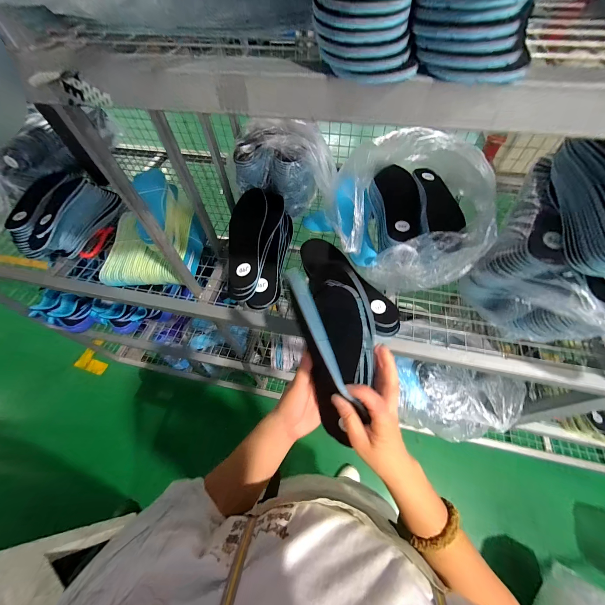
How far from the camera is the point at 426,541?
270 millimetres

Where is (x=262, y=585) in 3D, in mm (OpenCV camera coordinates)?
(-29, 207, 189)

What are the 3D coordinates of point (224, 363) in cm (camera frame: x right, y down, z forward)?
(-25.5, 20.0, 84.2)

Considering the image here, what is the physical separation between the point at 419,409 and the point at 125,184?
78.6 centimetres

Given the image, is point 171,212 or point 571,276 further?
point 171,212

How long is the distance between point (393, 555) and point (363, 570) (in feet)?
0.127

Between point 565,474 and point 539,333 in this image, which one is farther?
point 565,474

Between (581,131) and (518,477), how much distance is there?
4.194ft

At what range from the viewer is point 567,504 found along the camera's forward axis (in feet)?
3.362

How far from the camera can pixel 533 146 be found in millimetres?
455

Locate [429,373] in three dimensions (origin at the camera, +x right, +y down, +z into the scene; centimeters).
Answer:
(34.1, 19.1, 69.6)

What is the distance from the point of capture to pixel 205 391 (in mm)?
1266

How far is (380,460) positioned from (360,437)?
0.099 ft

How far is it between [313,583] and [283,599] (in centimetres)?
2.7

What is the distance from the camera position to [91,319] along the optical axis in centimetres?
85.1

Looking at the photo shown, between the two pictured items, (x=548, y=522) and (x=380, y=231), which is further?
(x=548, y=522)

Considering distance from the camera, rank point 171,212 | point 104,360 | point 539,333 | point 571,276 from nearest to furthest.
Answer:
point 571,276
point 539,333
point 171,212
point 104,360

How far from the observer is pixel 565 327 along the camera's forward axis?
0.370 metres

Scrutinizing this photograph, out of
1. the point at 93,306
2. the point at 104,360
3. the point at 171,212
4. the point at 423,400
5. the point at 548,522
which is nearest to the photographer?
the point at 171,212

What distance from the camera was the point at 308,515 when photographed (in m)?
0.260

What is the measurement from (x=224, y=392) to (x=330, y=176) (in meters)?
1.095

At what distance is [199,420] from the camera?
1.236 meters

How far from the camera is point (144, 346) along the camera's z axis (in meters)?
0.883
